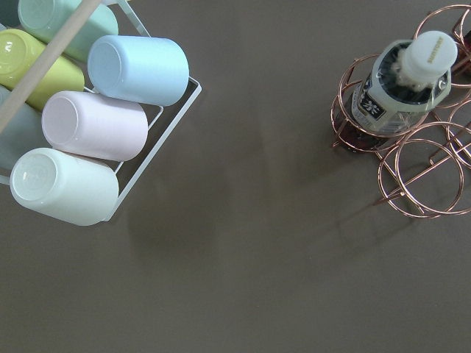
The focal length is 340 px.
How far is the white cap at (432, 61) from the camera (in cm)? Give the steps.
Real size ≈ 3.0 cm
Opposite edges: (413, 41), (444, 73)
Apparent size = sqrt((444 - 413)^2 + (73 - 41)^2) = 45 px
Depth = focal length * real size / apparent size = 340 * 3.0 / 45 = 22.7 cm
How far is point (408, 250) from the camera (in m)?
0.409
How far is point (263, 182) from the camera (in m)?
0.447
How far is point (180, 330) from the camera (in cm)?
42.9
